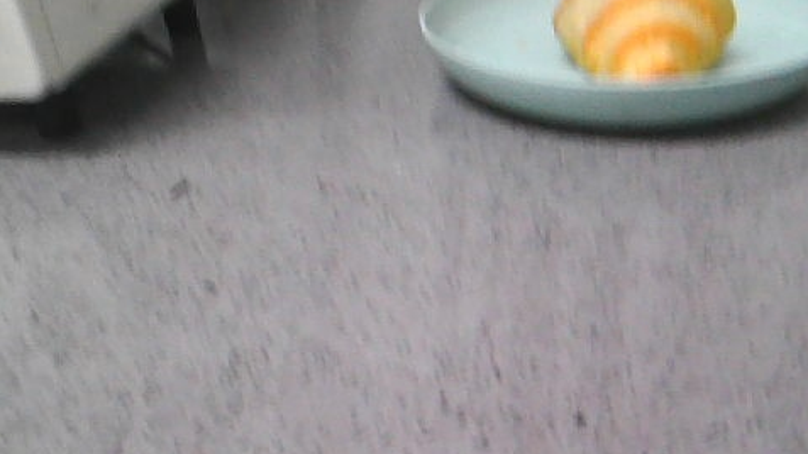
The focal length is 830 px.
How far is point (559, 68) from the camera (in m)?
0.417
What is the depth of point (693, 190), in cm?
31.6
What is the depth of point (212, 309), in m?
0.259
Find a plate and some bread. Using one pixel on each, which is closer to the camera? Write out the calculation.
Plate: at (488, 21), depth ≈ 46.3 cm
Bread: at (649, 12), depth ≈ 36.9 cm
Depths: 36.9 < 46.3
Closer: bread
